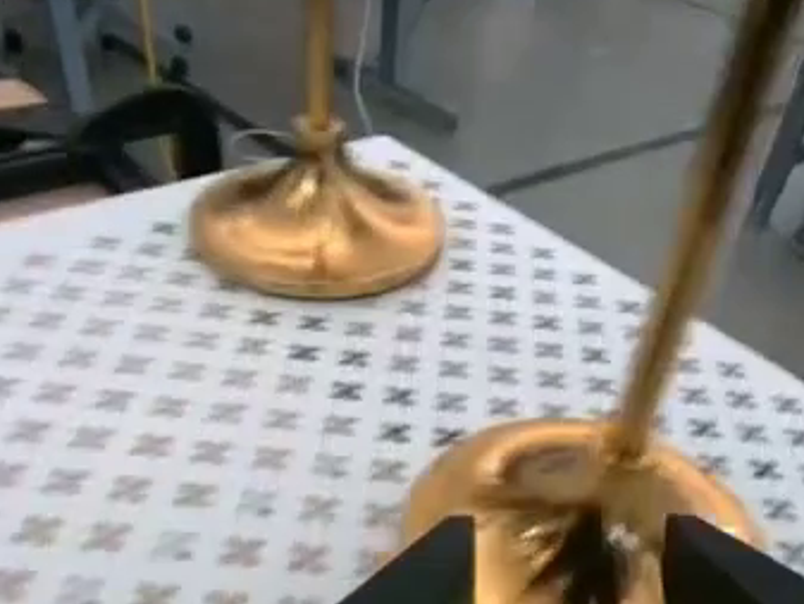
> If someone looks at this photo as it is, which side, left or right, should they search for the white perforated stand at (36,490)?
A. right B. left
B
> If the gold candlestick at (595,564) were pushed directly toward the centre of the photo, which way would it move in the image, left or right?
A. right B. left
B
